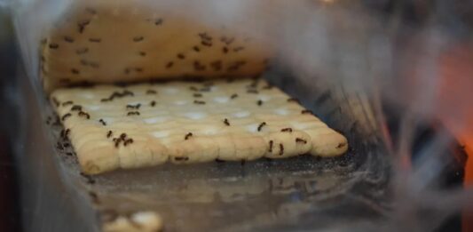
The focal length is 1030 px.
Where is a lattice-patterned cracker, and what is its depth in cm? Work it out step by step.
Position in the image: (187, 124)
Edge pixels: (62, 122), (344, 138)
Size in pixels = sqrt((344 - 62)^2 + (138 - 122)^2) = 282 px
Actual size: about 5.7 cm
Depth = focal length * actual size / size in pixels = 1030 * 5.7 / 282 = 20.8 cm
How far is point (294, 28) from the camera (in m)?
0.23
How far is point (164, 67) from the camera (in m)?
0.24
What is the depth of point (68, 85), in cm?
22.9
